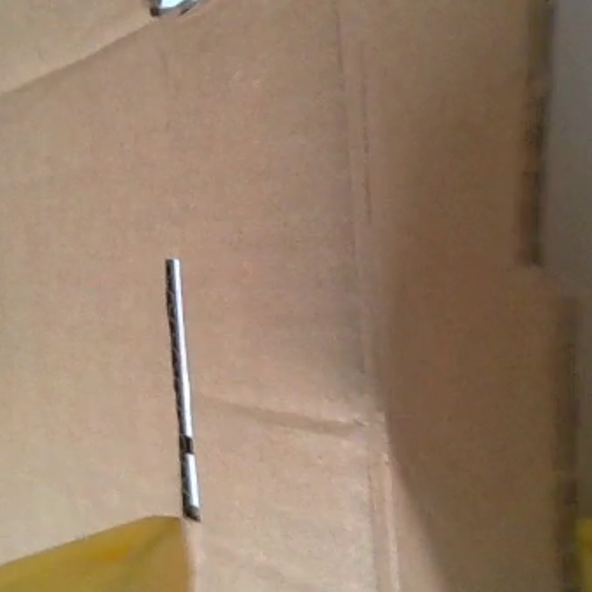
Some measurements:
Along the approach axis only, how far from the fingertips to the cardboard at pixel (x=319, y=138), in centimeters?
4.5cm
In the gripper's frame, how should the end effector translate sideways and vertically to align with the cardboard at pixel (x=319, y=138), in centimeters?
left 0.5cm, up 4.5cm
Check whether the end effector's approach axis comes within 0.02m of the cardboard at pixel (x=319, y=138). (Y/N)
N
